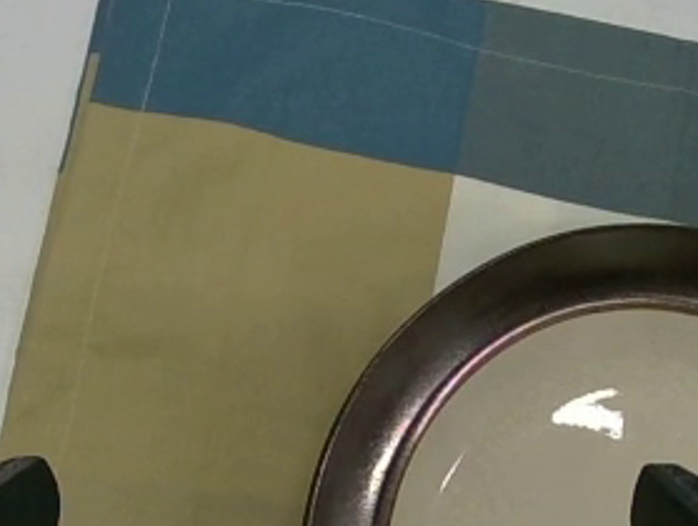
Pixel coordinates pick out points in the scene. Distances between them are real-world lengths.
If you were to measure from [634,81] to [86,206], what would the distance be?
22.3cm

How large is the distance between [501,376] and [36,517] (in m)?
0.229

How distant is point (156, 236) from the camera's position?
36.9cm

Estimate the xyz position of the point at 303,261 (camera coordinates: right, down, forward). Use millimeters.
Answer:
(-17, 0, 370)

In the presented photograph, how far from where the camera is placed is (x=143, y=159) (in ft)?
1.239

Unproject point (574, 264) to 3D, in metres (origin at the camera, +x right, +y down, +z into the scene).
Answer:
(0.081, 0.001, 0.352)

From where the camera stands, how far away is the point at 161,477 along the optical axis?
342 mm

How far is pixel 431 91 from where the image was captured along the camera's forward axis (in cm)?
39.5

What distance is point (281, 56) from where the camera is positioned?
0.395 m

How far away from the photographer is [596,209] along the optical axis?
385 mm

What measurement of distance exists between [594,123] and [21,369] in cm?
23.9

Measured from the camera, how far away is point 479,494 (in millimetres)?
339

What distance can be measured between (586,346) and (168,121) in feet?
0.587

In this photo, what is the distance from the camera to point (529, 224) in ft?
1.251

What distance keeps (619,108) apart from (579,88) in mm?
18

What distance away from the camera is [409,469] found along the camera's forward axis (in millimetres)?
334

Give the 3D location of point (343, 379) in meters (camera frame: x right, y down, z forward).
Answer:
(-0.002, 0.043, 0.357)

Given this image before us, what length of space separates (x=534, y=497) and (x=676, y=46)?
0.198m
